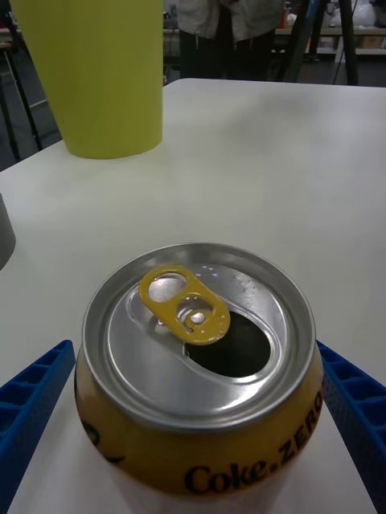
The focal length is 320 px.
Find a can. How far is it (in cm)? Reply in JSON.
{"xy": [144, 381], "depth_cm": 6.7}
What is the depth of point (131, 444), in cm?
6.3
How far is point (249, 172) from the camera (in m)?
0.429
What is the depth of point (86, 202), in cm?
37.6
